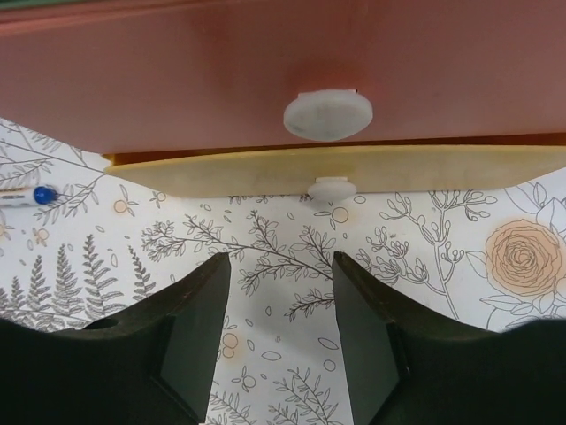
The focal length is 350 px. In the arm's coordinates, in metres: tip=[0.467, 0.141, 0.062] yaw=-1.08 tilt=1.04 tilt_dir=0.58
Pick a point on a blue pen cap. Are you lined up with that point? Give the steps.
Blue pen cap: at (42, 193)
Spot straight below the gripper: (293, 264)
Gap right in the image ≈ -0.155 m
Gap up in the image ≈ 0.043 m
Image right, in the arm's axes = (cos(yaw), sin(yaw)) = (cos(-1.08), sin(-1.08)) = (0.471, -0.882)
Image up, in the arm's axes = (-sin(yaw), cos(yaw)) = (0.882, 0.471)
Move = gap right × image right + gap up × image up = -0.155 × (0.471, -0.882) + 0.043 × (0.882, 0.471) = (-0.035, 0.157) m
Goal = tip + move = (0.467, 0.141) + (-0.035, 0.157) = (0.432, 0.298) m
Distance to move = √((-0.035)² + 0.157²) = 0.161 m
Lined up (within 0.02 m)? 0.161 ≥ 0.02, so no
